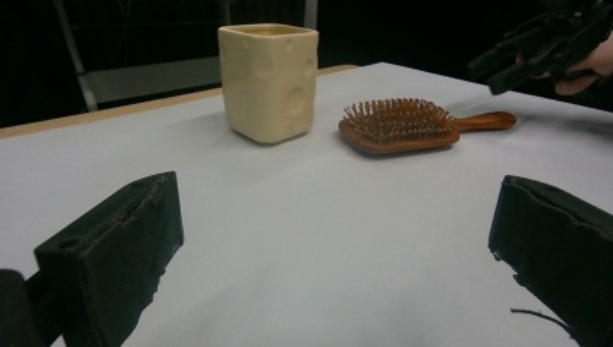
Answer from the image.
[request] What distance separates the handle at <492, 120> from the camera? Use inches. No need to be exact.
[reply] 15 inches.
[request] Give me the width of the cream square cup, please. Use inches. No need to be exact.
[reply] 4 inches.
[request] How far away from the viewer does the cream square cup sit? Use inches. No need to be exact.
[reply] 11 inches.
